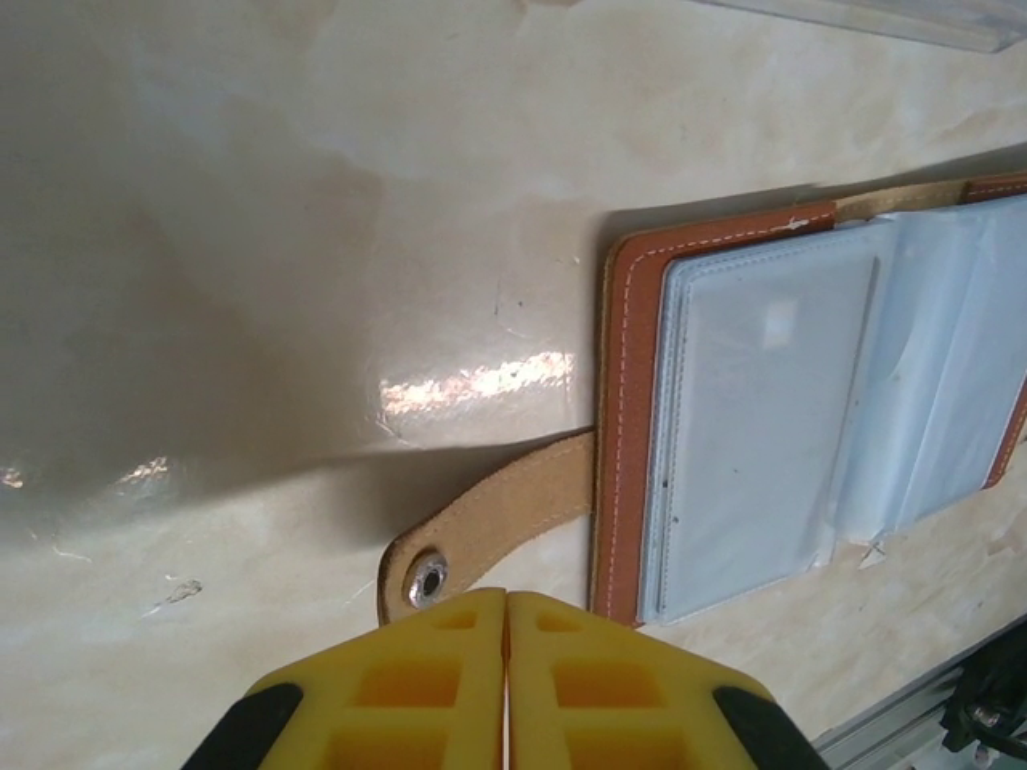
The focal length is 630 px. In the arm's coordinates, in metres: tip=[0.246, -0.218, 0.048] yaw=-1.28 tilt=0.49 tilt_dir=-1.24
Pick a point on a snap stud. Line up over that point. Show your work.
Snap stud: pixel (427, 578)
Where the gripper would land: (447, 535)
Offset right in the picture ≈ -0.005 m
Offset up in the picture ≈ -0.006 m
Picture right, in the arm's axes = (cos(yaw), sin(yaw)) = (cos(-1.28), sin(-1.28)) = (0.287, -0.958)
Picture up, in the arm's axes = (-sin(yaw), cos(yaw)) = (0.958, 0.287)
Move = offset right × picture right + offset up × picture up = -0.005 × (0.287, -0.958) + (-0.006) × (0.958, 0.287) = (-0.007, 0.003) m
Target = tip + move = (0.246, -0.218) + (-0.007, 0.003) = (0.239, -0.215) m
Distance to move = √((-0.007)² + 0.003²) = 0.008 m
Already lined up (within 0.02 m)? 0.008 < 0.02, so yes
